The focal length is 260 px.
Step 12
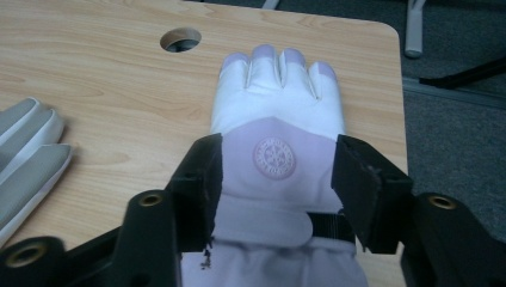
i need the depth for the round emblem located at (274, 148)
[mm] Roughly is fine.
176
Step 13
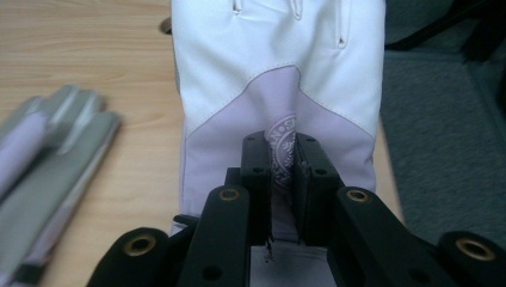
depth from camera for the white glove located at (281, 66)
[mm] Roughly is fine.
104
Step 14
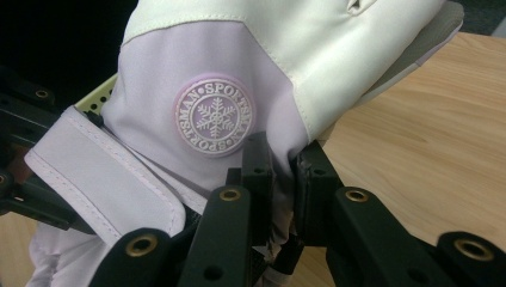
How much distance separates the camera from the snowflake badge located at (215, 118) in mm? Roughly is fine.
91
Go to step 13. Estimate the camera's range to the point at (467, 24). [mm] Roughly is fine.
1239
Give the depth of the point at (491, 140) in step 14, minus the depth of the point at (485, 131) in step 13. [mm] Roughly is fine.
-689
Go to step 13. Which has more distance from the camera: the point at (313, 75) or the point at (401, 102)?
point at (401, 102)
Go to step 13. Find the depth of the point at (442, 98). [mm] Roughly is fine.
1025
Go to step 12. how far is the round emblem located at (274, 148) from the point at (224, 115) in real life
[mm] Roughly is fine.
50
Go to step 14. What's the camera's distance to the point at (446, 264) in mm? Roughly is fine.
52
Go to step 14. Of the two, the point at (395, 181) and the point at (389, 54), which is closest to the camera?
point at (389, 54)
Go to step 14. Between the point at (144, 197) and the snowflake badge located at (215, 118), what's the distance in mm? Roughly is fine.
38
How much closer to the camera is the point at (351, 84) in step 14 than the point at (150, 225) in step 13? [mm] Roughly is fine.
128
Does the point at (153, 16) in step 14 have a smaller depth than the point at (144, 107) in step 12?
Yes
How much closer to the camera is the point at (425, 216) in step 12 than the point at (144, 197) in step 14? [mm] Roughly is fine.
30
